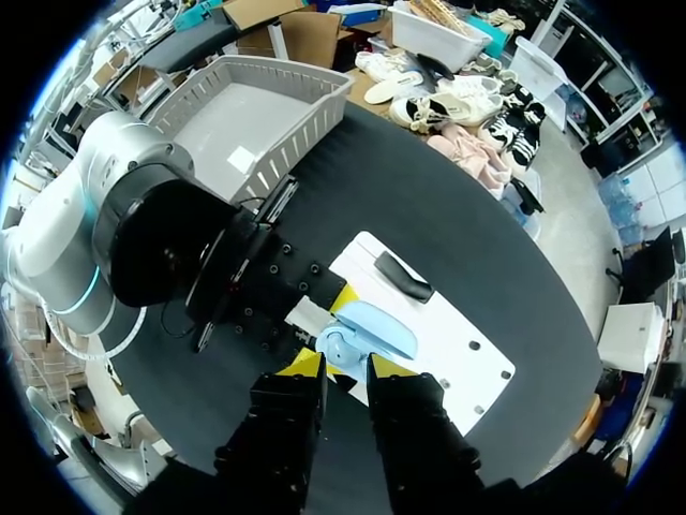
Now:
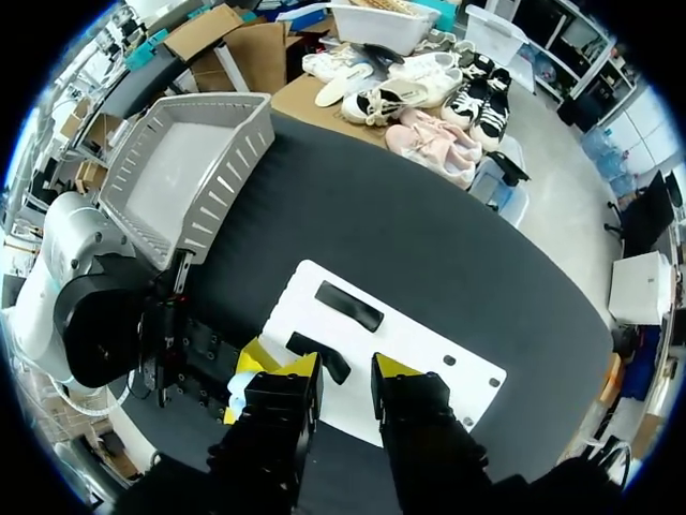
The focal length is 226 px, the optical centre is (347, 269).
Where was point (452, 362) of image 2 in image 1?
[477, 347]
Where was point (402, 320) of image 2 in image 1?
[440, 301]
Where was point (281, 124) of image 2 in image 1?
[348, 108]
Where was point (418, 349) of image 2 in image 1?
[450, 330]
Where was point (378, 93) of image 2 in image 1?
[428, 103]
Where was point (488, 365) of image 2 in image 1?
[502, 358]
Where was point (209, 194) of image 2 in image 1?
[281, 150]
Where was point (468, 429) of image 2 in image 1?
[476, 420]
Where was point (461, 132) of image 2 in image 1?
[495, 154]
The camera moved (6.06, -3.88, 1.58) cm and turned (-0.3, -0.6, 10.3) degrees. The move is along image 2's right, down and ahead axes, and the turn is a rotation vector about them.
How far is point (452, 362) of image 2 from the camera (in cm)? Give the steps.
Match in image 1: (477, 347)
Lens distortion: too large to triangulate
Depth ~ 21.8 cm
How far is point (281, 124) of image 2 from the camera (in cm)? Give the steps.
Match in image 1: (348, 108)
Lens distortion: too large to triangulate
Depth ~ 28.7 cm
